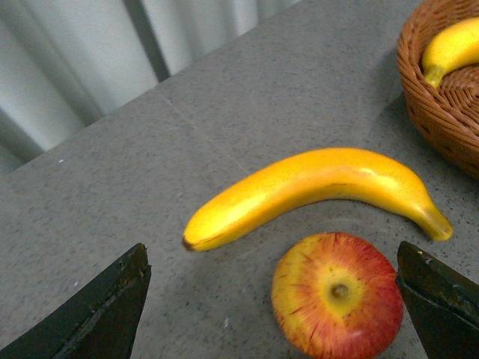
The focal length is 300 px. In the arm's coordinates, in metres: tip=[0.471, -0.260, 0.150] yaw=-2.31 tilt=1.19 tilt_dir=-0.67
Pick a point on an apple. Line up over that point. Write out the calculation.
Apple: at (338, 306)
Spot straight below the gripper: (274, 308)
Gap right in the picture ≈ 0.032 m
Gap up in the picture ≈ -0.002 m
Picture right, in the arm's axes = (cos(yaw), sin(yaw)) = (cos(-2.31), sin(-2.31)) = (-0.674, -0.739)
Picture up, in the arm's axes = (-sin(yaw), cos(yaw)) = (0.739, -0.674)
Move = gap right * picture right + gap up * picture up = 0.032 * (-0.674, -0.739) + (-0.002) * (0.739, -0.674) = (-0.023, -0.022) m
Goal = tip + move = (0.471, -0.260) + (-0.023, -0.022) = (0.448, -0.282) m
Length of the move = sqrt((-0.023)^2 + (-0.022)^2) = 0.032 m
Lined up to begin with (within 0.02 m)? 0.032 >= 0.02, so no
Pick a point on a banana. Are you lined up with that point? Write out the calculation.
Banana: at (304, 179)
Spot straight below the gripper: (274, 308)
Gap right in the picture ≈ 0.027 m
Gap up in the picture ≈ 0.094 m
Picture right, in the arm's axes = (cos(yaw), sin(yaw)) = (cos(-2.31), sin(-2.31)) = (-0.674, -0.739)
Picture up, in the arm's axes = (-sin(yaw), cos(yaw)) = (0.739, -0.674)
Move = gap right * picture right + gap up * picture up = 0.027 * (-0.674, -0.739) + 0.094 * (0.739, -0.674) = (0.051, -0.083) m
Goal = tip + move = (0.471, -0.260) + (0.051, -0.083) = (0.522, -0.343) m
Length of the move = sqrt(0.051^2 + (-0.083)^2) = 0.097 m
Lined up (within 0.02 m)? 0.097 >= 0.02, so no
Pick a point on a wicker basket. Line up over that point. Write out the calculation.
Wicker basket: at (444, 112)
Spot straight below the gripper: (274, 308)
Gap right in the picture ≈ 0.129 m
Gap up in the picture ≈ 0.126 m
Picture right, in the arm's axes = (cos(yaw), sin(yaw)) = (cos(-2.31), sin(-2.31)) = (-0.674, -0.739)
Picture up, in the arm's axes = (-sin(yaw), cos(yaw)) = (0.739, -0.674)
Move = gap right * picture right + gap up * picture up = 0.129 * (-0.674, -0.739) + 0.126 * (0.739, -0.674) = (0.006, -0.180) m
Goal = tip + move = (0.471, -0.260) + (0.006, -0.180) = (0.477, -0.440) m
Length of the move = sqrt(0.006^2 + (-0.180)^2) = 0.180 m
Lined up to begin with (within 0.02 m)? 0.180 >= 0.02, so no
